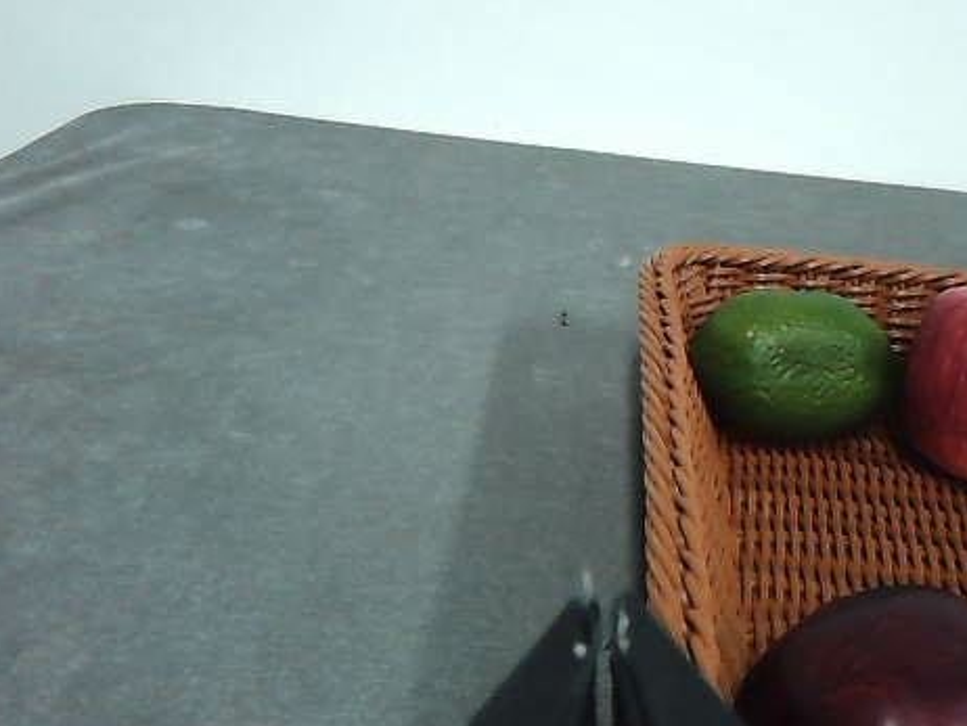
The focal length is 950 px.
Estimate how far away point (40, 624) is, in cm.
27.0
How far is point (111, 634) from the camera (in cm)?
27.0
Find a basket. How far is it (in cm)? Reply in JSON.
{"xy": [760, 532], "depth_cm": 32.5}
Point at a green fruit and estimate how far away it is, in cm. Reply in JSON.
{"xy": [792, 365], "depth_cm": 34.8}
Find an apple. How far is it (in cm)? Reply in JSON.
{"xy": [901, 699], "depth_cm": 19.6}
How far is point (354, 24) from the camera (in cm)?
67.5
